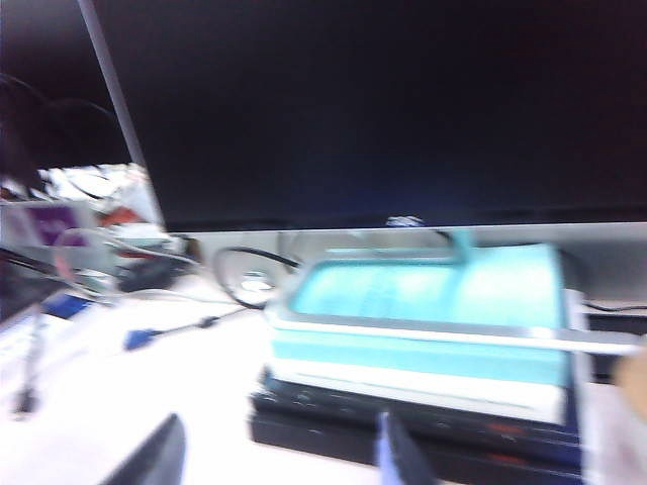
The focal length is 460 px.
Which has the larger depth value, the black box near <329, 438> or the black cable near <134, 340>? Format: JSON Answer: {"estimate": "black cable"}
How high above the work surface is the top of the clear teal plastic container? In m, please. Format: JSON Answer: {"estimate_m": 0.099}
